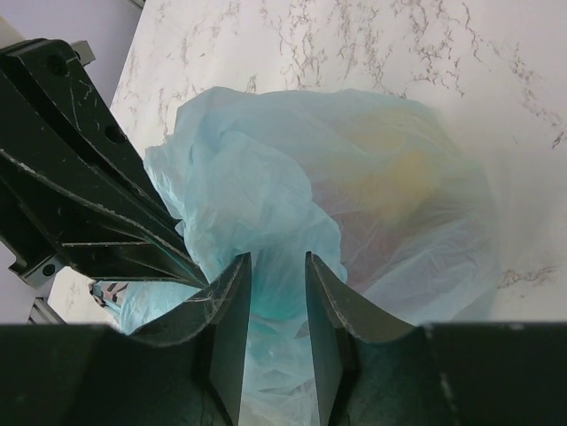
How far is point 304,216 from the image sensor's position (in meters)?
0.152

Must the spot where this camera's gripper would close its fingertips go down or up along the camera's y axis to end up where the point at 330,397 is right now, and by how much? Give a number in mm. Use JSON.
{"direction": "down", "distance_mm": 23}

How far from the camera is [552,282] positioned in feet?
0.795

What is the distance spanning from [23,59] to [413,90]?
12.40 inches

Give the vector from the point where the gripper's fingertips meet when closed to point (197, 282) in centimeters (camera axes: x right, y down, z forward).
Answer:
(-3.6, 1.0, 0.5)

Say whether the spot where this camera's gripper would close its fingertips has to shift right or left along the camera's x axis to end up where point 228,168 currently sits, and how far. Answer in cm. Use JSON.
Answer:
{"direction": "left", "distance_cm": 2.1}

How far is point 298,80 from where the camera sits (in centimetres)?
43.5

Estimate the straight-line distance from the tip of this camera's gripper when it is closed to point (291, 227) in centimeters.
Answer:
1.6

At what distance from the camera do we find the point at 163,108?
2.028 feet

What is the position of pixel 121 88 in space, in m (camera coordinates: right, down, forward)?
(-0.347, -0.271, 0.744)

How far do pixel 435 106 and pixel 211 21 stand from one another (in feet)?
1.447

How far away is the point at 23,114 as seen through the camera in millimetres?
130

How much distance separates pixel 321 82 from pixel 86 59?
0.296 m

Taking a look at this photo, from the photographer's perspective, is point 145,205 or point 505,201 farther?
point 505,201

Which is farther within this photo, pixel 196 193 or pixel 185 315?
pixel 196 193

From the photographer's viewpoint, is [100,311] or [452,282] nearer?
[452,282]

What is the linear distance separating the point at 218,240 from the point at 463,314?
224 millimetres

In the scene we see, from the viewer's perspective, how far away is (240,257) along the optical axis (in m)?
0.139

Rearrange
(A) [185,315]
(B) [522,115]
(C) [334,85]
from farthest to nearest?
(C) [334,85] → (B) [522,115] → (A) [185,315]

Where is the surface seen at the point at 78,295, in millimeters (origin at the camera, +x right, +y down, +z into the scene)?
(-389, 155, 656)

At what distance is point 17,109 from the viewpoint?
0.129m

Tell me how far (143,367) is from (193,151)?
0.391 feet

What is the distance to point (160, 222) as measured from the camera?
0.149m

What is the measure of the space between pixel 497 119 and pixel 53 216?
0.324 metres

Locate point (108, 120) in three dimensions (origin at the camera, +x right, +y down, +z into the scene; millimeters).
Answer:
(-76, -41, 151)

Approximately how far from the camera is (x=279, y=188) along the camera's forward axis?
14.9 centimetres

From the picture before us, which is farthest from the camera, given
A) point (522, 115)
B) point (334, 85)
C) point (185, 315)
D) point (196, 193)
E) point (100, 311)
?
point (100, 311)
